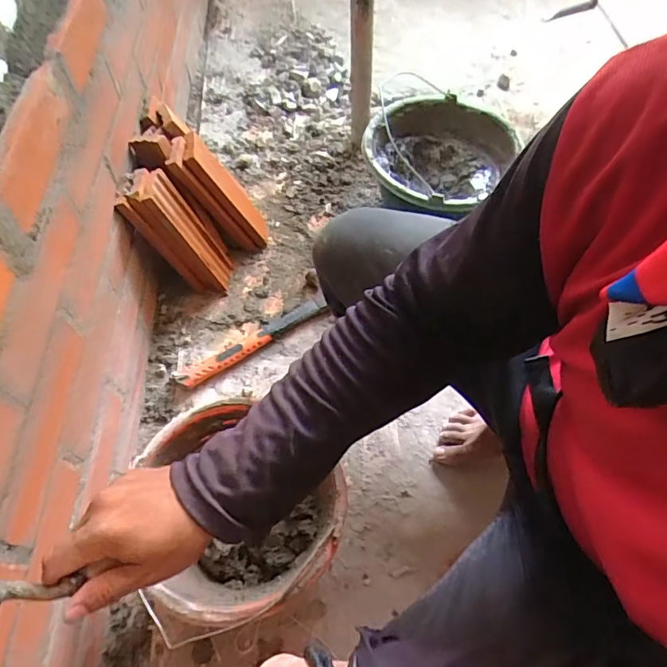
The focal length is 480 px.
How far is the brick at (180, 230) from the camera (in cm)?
78.8
